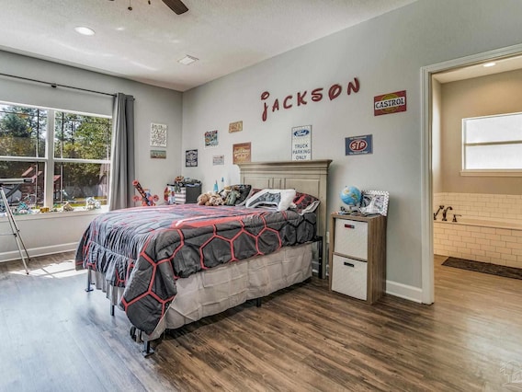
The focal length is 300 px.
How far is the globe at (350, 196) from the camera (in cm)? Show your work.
Endpoints: (339, 196), (362, 196)
Physical span ≈ 21.4 cm
Span in the image = 362 - 339 = 23 px
Distance = focal length × physical span / span in the image = 300 × 21.4 / 23 = 279.1 cm
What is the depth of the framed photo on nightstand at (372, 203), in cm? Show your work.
Endpoints: (361, 203), (388, 203)
Physical span ≈ 26.6 cm
Span in the image = 388 - 361 = 27 px
Distance = focal length × physical span / span in the image = 300 × 26.6 / 27 = 295.6 cm
